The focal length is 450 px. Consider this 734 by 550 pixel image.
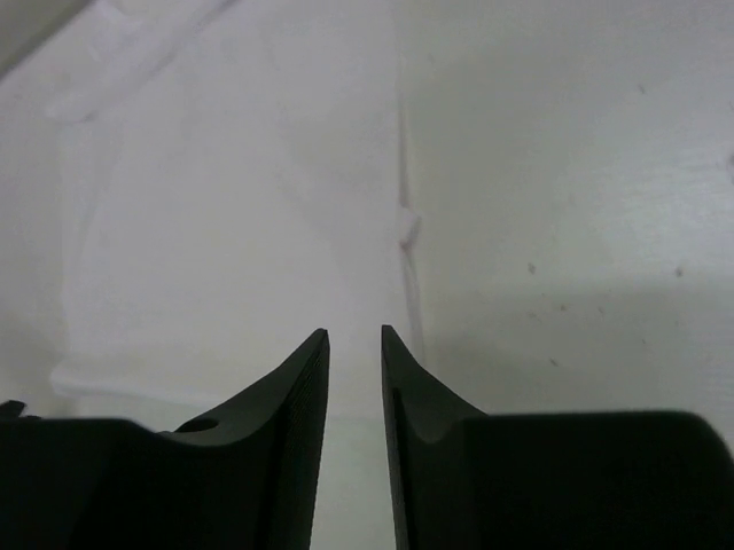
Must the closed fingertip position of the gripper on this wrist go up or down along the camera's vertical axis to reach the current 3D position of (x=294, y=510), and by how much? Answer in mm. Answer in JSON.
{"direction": "down", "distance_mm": 28}

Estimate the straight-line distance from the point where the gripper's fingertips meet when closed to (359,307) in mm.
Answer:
91

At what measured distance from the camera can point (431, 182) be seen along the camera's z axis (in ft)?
0.71

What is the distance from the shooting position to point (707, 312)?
16.0 centimetres

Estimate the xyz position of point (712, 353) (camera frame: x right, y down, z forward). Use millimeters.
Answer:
(123, 27, 159)

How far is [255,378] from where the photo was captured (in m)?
0.28

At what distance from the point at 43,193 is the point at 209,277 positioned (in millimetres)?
262

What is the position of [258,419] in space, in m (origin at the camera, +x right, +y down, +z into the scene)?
(-0.019, 0.024, 0.076)

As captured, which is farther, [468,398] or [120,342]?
[120,342]

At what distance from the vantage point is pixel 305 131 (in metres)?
0.26

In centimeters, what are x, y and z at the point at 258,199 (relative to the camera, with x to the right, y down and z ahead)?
(-6.8, -4.9, 27.9)

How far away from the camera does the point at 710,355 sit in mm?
160

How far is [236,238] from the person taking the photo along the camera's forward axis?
0.951ft

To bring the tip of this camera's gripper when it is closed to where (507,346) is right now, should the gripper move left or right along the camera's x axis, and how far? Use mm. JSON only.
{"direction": "right", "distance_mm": 66}

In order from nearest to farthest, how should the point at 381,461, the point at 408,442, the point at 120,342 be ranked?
the point at 408,442
the point at 381,461
the point at 120,342

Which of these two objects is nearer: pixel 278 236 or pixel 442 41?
pixel 442 41

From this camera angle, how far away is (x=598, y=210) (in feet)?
0.59

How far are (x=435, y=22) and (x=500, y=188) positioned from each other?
0.09 m

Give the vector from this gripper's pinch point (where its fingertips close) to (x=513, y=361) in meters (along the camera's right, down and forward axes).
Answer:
(0.068, 0.017, 0.048)

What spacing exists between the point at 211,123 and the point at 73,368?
0.27 m

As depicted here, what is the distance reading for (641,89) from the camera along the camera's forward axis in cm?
17.1

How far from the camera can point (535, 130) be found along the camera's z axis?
0.629ft

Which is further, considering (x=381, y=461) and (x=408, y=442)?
(x=381, y=461)

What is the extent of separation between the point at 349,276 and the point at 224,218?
0.350 feet

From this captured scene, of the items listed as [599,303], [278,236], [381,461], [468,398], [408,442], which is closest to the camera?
[408,442]

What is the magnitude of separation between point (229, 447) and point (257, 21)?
0.964ft

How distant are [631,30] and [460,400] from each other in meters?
0.17
